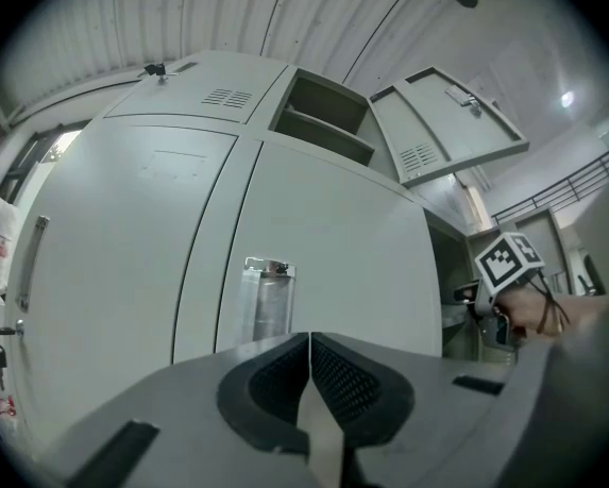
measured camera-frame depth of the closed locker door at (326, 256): 15 cm.
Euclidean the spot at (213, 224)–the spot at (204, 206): 2 cm.
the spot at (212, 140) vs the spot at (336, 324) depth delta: 2 cm.
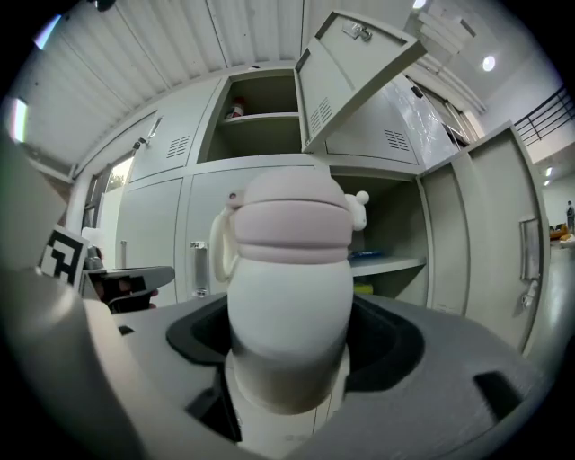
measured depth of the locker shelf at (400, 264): 28 cm.
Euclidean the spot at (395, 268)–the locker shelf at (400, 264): 2 cm.
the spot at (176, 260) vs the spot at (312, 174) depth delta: 15 cm.
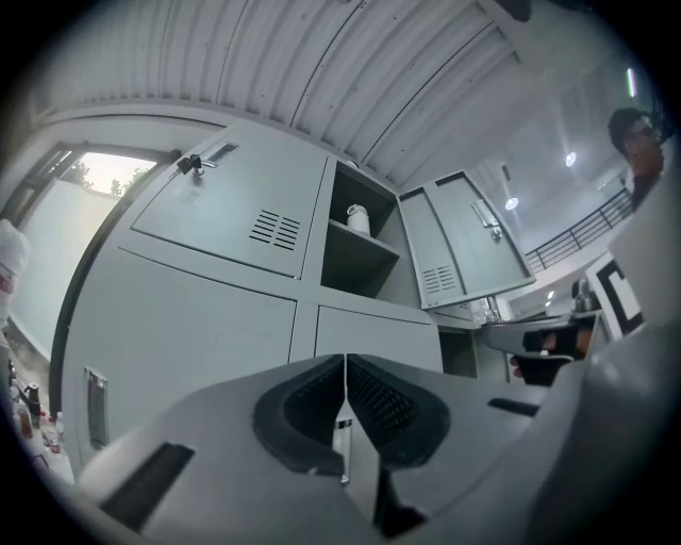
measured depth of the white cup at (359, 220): 45 cm.
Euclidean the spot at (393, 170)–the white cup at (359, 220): 137 cm.
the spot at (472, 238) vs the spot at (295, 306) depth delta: 13 cm.
